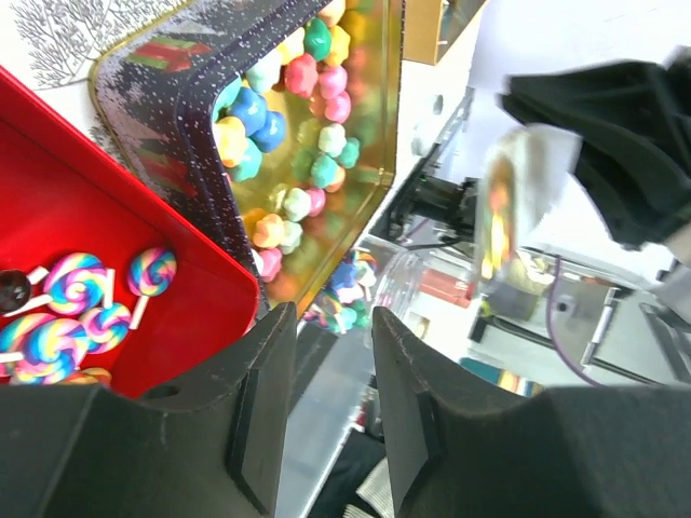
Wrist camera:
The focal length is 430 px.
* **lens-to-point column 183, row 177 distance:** 16.1 centimeters
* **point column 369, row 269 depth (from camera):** 31.2 centimeters
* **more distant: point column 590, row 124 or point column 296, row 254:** point column 296, row 254
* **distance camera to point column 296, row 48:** 22.1 centimeters
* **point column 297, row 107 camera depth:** 27.6 centimeters
